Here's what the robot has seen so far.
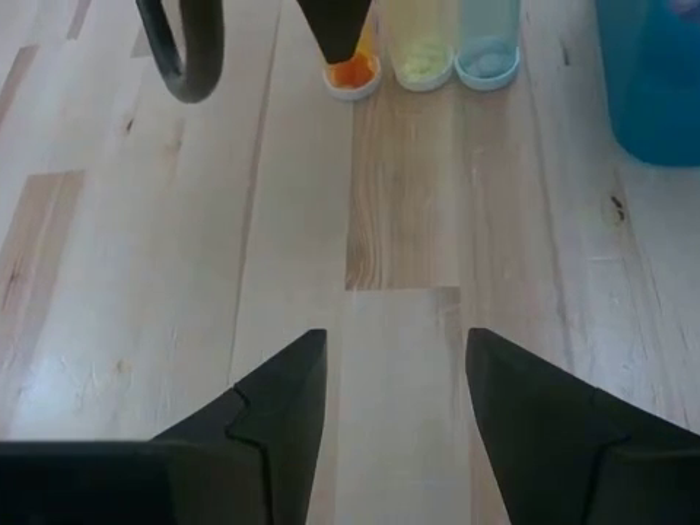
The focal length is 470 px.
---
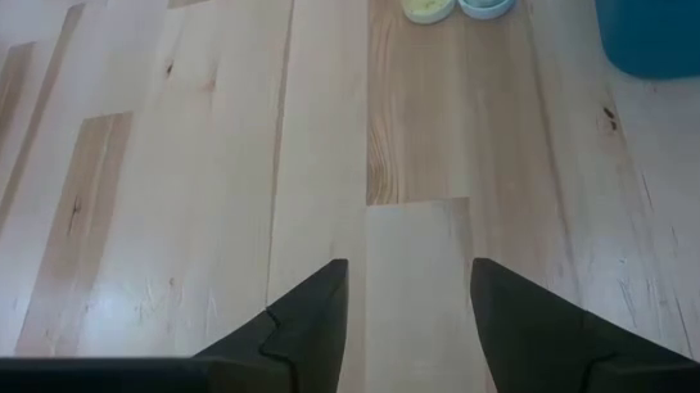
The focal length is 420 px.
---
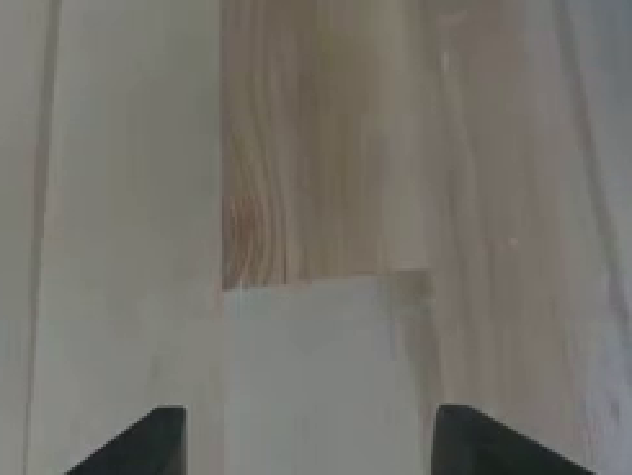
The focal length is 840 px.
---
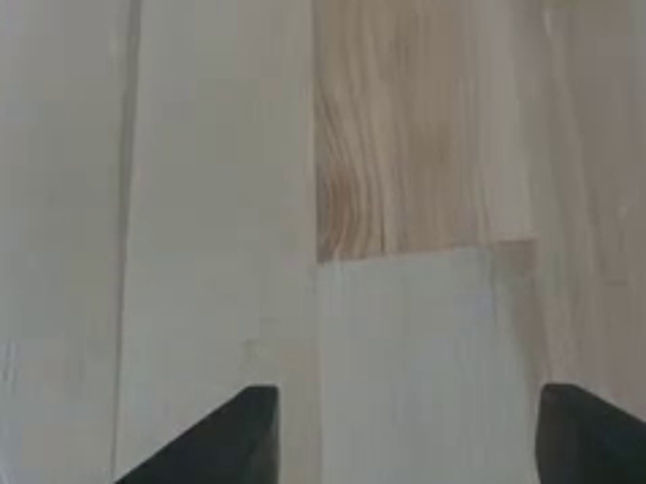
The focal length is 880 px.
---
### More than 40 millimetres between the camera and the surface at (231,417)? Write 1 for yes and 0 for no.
1

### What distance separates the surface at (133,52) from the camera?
about 216 millimetres

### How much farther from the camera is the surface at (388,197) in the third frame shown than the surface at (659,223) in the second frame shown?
38 millimetres

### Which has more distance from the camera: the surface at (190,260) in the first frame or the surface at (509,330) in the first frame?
the surface at (190,260) in the first frame

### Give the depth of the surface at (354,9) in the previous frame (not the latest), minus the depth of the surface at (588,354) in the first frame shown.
48 millimetres

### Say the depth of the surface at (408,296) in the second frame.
about 162 millimetres

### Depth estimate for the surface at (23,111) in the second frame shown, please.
about 279 millimetres

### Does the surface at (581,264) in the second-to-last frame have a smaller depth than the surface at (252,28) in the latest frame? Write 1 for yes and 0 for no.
1

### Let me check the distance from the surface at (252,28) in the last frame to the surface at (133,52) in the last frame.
about 31 millimetres

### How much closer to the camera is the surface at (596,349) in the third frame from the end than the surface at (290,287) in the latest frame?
122 millimetres

